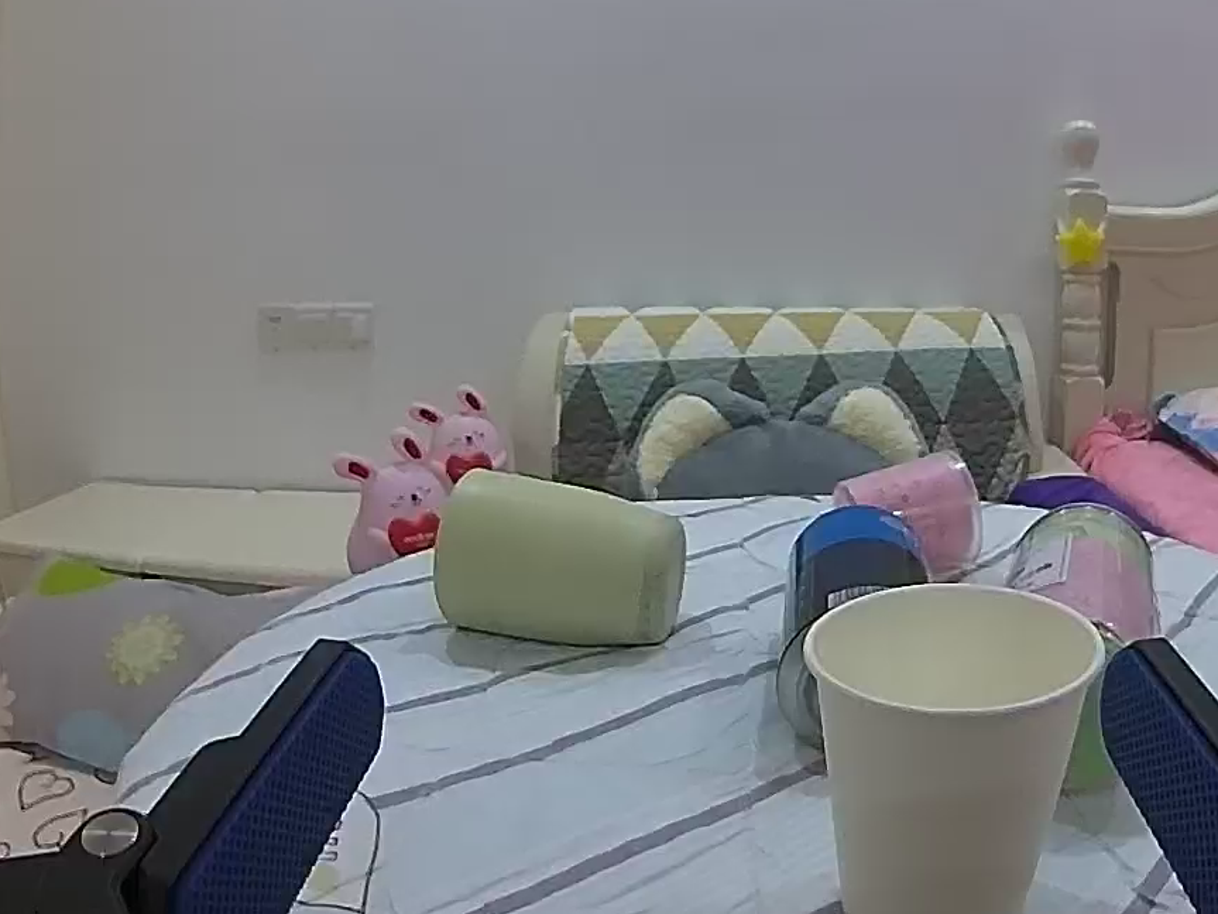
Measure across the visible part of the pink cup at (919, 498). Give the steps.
Actual size ≈ 6.8 cm
Edges: (883, 469), (979, 547)
Apparent size = sqrt((979 - 883)^2 + (547 - 469)^2) = 124 px
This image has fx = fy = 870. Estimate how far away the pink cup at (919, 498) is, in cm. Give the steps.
Distance from the camera = focal length * actual size / apparent size = 870 * 6.8 / 124 = 47.7 cm
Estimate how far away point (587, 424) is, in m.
1.202
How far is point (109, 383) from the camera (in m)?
1.437
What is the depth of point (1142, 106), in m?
1.290
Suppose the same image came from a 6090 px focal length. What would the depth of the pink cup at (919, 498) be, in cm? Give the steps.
Distance from the camera = focal length * actual size / apparent size = 6090 * 6.8 / 124 = 334.0 cm
